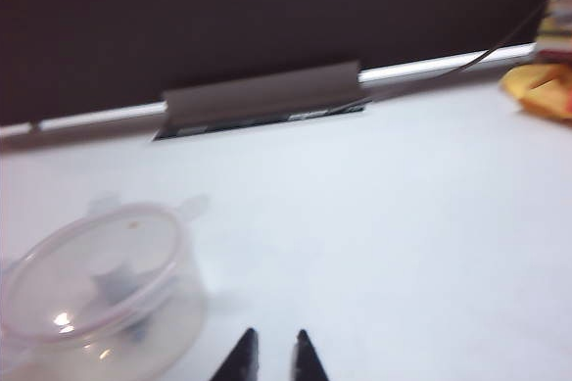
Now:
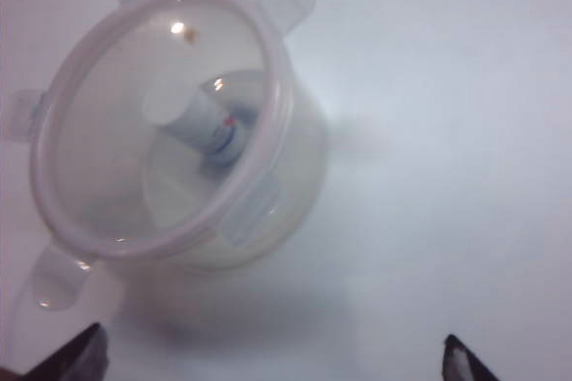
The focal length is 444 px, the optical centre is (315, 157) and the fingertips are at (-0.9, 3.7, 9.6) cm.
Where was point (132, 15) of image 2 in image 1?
[95, 220]
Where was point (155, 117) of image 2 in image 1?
[96, 269]
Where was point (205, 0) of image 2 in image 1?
[145, 210]
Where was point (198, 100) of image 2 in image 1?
[127, 264]
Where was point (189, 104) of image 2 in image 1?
[121, 264]
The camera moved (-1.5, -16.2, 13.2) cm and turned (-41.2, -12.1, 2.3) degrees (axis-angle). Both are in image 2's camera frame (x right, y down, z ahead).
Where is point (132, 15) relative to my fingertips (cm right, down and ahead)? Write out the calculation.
Match in image 1: (95, 220)
Lens distortion: small
Without the rotation = (95, 220) rotated by (41.2, 12.1, -2.3) degrees = (176, -116)
Parallax in y = -116 − 15 = -131 px
Pixels from centre = -116 − 157 = -273 px
Depth = (focal length × move down − pixels from centre × move ahead) / parallax = (444 × (-16.2) − (-273) × 13.2) / (-131) = (-7192.8 − (-3603.6)) / (-131) = -3589.2 / (-131) = 27.4 cm
Right of the camera = (x − centre x) × depth / focal length = (132 − 315) × 27.4 / 444 = -11.3 cm
Down from the camera = (y − centre y) × depth / focal length = (15 − 157) × 27.4 / 444 = -8.8 cm
Offset = (right, down, depth) − fingertips = (-11.3, -8.8, 27.4) − (-0.9, 3.7, 9.6) = (-10.4, -12.5, 17.8) cm
Between the fingers? no
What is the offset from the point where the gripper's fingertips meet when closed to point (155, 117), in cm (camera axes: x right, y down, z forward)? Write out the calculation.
Match in image 1: (96, 269)
Lens distortion: small
Without the rotation = (96, 269) rotated by (41.2, 12.1, -2.3) degrees = (192, -59)
Parallax in y = -59 − 117 = -176 px
Pixels from centre = -59 − 157 = -216 px
Depth = (focal length × move down − pixels from centre × move ahead) / parallax = (444 × (-16.2) − (-216) × 13.2) / (-176) = (-7192.8 − (-2851.2)) / (-176) = -4341.6 / (-176) = 24.7 cm
Right of the camera = (x − centre x) × depth / focal length = (155 − 315) × 24.7 / 444 = -8.9 cm
Down from the camera = (y − centre y) × depth / focal length = (117 − 157) × 24.7 / 444 = -2.2 cm
Offset = (right, down, depth) − fingertips = (-8.9, -2.2, 24.7) − (-0.9, 3.7, 9.6) = (-8.0, -5.9, 15.1) cm
Between the fingers? no
